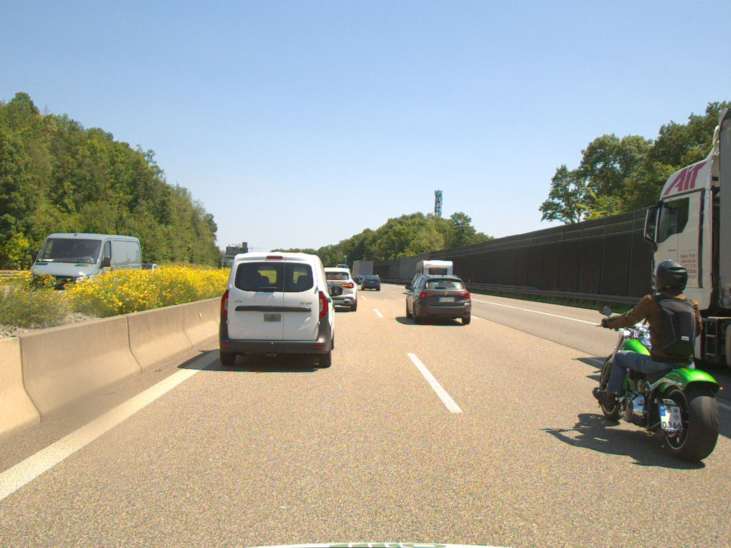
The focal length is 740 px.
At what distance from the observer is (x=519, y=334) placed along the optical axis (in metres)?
19.7

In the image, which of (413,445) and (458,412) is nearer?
(413,445)

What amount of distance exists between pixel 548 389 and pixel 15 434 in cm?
669

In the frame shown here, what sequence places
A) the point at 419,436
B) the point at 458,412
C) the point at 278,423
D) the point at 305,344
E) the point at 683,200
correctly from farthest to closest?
the point at 683,200
the point at 305,344
the point at 458,412
the point at 278,423
the point at 419,436

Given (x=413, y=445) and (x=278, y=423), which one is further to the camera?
(x=278, y=423)

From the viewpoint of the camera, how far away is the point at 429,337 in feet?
59.6

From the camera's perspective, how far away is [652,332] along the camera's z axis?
6516 millimetres

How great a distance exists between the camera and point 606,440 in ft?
23.1

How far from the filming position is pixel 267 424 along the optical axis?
297 inches

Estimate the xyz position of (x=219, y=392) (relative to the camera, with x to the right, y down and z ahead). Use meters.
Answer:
(-1.88, 1.46, 9.51)

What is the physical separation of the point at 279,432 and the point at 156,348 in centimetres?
527

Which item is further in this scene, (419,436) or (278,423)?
(278,423)

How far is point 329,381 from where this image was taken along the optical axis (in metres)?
10.6

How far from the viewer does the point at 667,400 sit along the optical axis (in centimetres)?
669

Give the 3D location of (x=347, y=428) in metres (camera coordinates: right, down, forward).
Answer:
(-0.19, 1.49, 7.46)

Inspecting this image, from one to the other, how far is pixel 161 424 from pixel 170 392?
2008 millimetres

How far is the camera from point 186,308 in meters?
14.5

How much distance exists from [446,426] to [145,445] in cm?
300

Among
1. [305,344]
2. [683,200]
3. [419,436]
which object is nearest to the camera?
[419,436]

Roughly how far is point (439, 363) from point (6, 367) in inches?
306

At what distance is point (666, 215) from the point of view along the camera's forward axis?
13.6 m

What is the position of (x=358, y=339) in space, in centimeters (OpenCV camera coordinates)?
(-17, 147, 1726)

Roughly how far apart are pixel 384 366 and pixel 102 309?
4.87 metres
